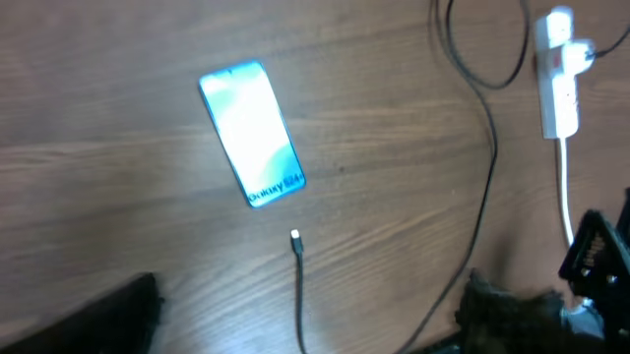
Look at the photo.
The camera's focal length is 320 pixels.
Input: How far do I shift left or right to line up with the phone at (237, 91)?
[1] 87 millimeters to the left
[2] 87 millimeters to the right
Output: 1
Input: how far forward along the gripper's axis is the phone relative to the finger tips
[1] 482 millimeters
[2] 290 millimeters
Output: 2
